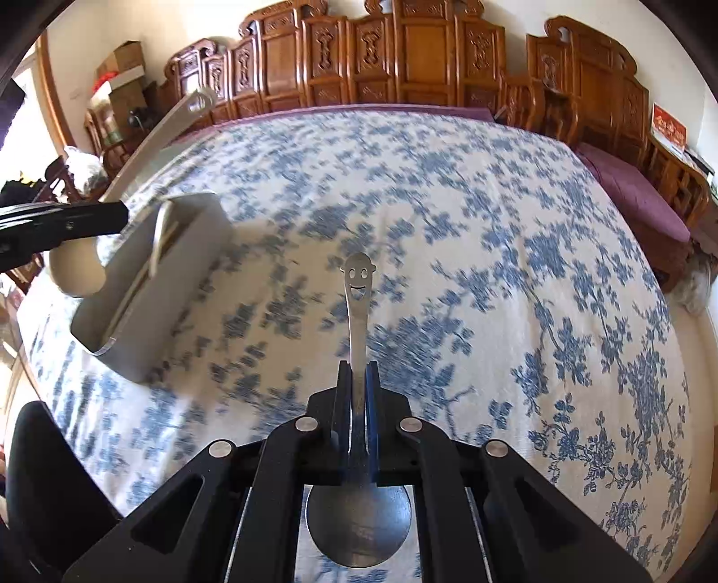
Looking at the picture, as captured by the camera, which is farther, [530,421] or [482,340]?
[482,340]

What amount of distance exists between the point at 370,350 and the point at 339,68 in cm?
135.6

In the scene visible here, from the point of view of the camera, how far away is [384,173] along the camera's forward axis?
13.37 inches

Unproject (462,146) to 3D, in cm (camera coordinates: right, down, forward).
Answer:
(17.9, -26.6, 39.2)

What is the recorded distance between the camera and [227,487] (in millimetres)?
54

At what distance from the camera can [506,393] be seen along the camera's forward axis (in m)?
0.159

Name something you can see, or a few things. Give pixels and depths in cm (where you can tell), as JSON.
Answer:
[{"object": "metal spoon", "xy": [358, 292], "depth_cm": 14.7}, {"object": "white spoon", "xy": [76, 269]}, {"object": "blue-flowered white cloth", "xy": [449, 202], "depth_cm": 28.9}, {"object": "tray", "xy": [180, 287], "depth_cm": 21.9}]

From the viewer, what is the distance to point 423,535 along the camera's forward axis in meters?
0.044

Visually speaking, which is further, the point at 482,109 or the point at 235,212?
the point at 482,109

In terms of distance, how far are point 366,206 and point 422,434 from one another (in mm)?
263

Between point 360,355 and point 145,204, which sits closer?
point 360,355

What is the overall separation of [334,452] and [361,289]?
0.092 metres

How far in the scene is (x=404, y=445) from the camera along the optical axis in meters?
0.073

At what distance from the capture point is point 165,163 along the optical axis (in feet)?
1.896

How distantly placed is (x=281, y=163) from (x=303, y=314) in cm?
31.0

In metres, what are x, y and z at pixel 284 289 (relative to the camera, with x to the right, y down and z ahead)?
(-0.062, -0.011, 0.232)

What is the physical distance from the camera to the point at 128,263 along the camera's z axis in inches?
9.71

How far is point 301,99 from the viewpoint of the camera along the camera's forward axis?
3.570 ft
